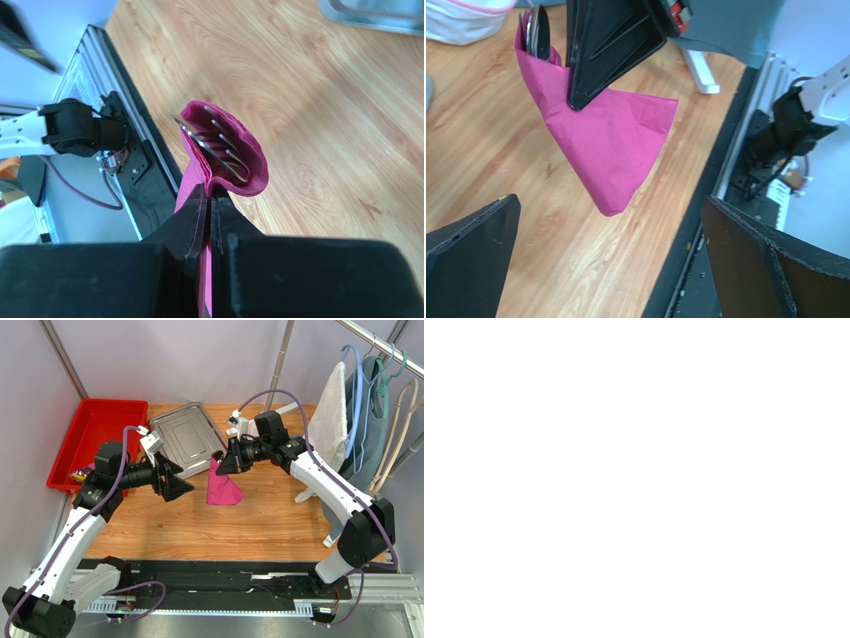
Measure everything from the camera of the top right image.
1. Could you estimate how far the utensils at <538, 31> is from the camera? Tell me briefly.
Maybe 8 inches.
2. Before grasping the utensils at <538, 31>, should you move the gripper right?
no
